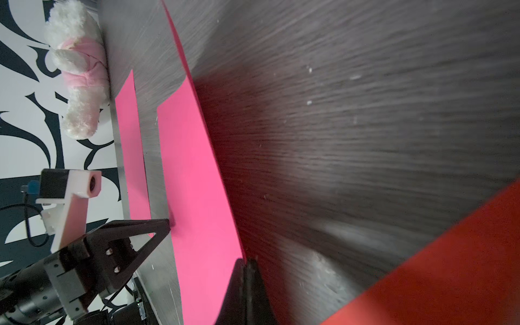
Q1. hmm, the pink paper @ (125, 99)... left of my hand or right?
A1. left

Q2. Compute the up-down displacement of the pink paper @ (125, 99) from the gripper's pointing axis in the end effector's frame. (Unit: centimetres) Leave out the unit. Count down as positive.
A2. -3.1

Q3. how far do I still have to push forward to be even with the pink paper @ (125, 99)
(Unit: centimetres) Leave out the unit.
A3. 33.3

